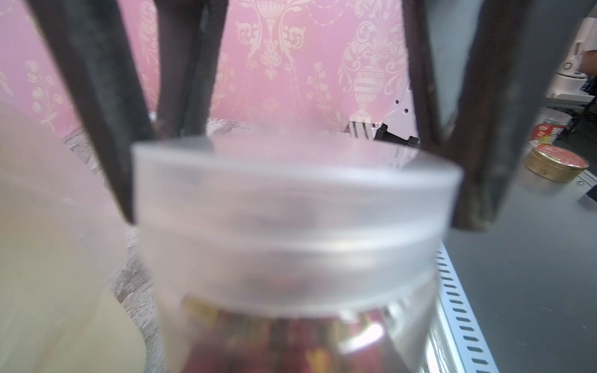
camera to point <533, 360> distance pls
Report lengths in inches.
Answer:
Roughly 11.3 inches.
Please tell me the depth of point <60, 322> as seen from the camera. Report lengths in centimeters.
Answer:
11.3 centimeters.
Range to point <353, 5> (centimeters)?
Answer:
It's about 54.9 centimeters away.
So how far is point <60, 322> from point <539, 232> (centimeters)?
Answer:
Roughly 65.8 centimeters.
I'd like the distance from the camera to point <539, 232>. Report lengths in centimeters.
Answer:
Estimated at 44.1 centimeters.
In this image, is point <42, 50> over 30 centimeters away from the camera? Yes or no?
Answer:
Yes
